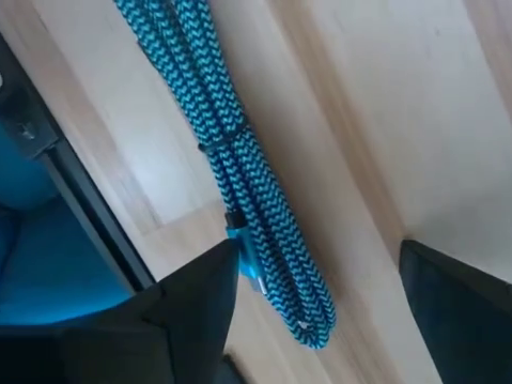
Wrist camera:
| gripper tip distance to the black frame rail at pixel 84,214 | 10 cm |
